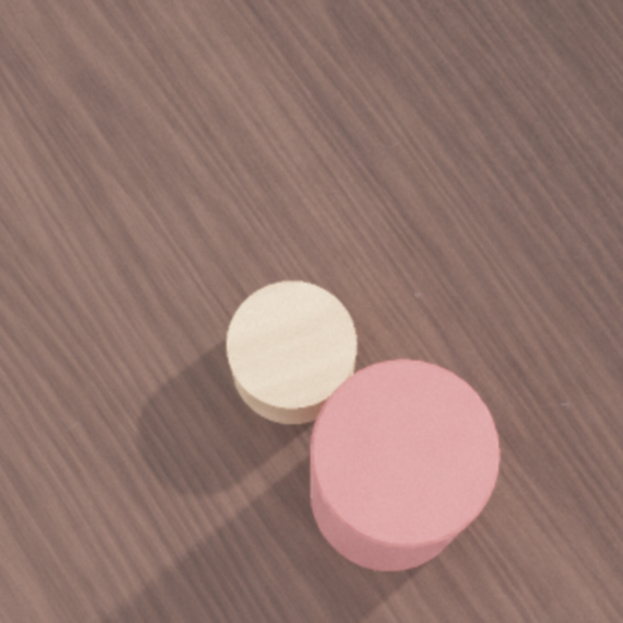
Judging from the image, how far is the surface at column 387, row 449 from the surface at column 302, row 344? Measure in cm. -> 6.0
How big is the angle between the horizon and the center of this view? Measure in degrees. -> 77
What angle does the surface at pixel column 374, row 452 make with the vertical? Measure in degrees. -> 90
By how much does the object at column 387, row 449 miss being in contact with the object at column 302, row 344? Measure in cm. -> 0.6
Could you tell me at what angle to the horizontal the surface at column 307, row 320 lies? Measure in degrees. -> 0
